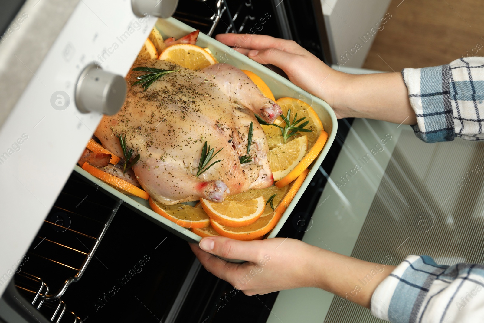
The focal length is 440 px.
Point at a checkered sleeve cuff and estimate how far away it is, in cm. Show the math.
Pixel: (430, 102)
Edges: (424, 68), (437, 141)
Size in pixels = sqrt((437 - 424)^2 + (141 - 68)^2) = 74 px
Physical size ≈ 9.2 cm
Depth = focal length * physical size / size in pixels = 440 * 9.2 / 74 = 54.7 cm
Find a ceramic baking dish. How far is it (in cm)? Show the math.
Pixel: (277, 91)
Edges: (134, 209), (283, 78)
Size in pixels = sqrt((283 - 134)^2 + (209 - 78)^2) = 198 px
Physical size ≈ 24.9 cm
Depth = focal length * physical size / size in pixels = 440 * 24.9 / 198 = 55.3 cm
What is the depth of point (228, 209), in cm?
51.7
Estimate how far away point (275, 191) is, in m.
0.56
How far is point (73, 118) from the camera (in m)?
0.31
